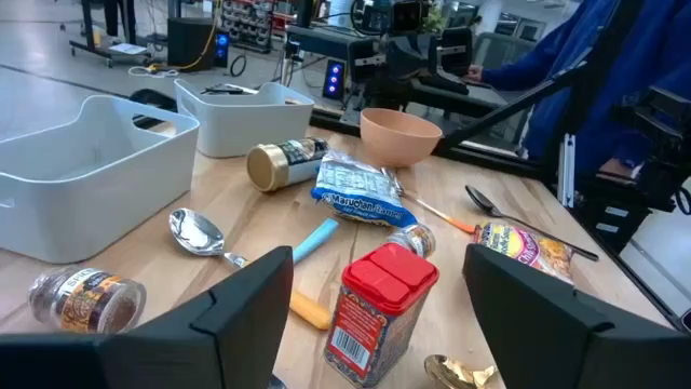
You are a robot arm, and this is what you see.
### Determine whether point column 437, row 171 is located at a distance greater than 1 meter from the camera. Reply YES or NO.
NO.

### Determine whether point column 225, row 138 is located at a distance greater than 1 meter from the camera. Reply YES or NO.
NO.

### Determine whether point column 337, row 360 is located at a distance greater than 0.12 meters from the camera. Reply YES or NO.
YES.

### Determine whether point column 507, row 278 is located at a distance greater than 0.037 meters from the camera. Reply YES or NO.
YES.

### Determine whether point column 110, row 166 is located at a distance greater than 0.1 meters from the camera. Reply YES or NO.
YES.

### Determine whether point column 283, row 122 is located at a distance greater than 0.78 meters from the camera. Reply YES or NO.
NO.

